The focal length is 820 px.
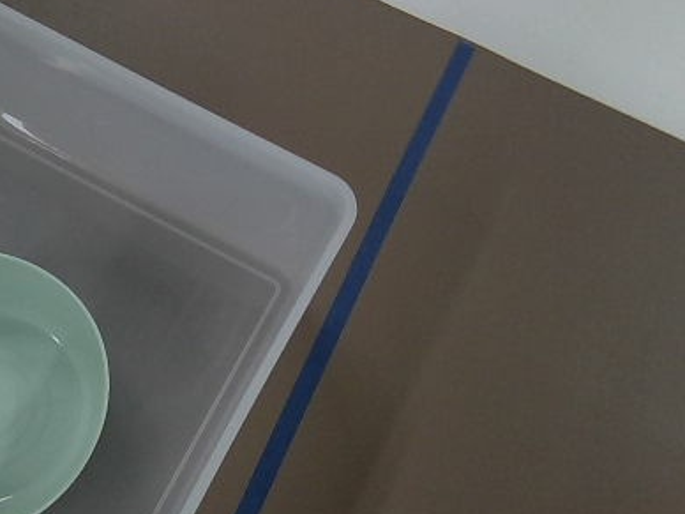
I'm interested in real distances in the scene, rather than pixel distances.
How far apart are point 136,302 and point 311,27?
0.587 feet

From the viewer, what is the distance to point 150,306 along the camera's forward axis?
1.264ft

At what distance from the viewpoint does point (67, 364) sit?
1.208 feet

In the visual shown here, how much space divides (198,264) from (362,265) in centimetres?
8.1

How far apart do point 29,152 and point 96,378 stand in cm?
12.7

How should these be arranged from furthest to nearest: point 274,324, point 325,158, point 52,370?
point 325,158
point 274,324
point 52,370

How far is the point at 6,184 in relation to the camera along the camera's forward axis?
0.392 meters

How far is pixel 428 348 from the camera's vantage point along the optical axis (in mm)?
404

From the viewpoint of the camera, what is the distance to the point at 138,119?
341 millimetres

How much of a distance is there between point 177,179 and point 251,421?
118 mm

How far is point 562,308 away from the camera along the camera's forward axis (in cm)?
42.3

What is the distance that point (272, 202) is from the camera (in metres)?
0.351

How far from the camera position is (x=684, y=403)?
1.374ft

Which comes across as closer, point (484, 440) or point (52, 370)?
point (52, 370)

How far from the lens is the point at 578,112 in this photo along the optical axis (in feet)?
1.519

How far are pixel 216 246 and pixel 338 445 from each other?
0.113 metres

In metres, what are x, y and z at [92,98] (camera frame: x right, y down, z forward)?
(-0.106, -0.067, 0.344)

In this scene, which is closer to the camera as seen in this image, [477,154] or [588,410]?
[588,410]

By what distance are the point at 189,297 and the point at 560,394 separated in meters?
0.186

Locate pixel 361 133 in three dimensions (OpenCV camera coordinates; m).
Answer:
(0.009, -0.064, 0.436)

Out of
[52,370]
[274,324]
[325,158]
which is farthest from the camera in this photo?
[325,158]

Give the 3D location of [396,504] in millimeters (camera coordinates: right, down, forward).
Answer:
(25, 114, 376)

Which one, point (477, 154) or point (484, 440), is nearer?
point (484, 440)
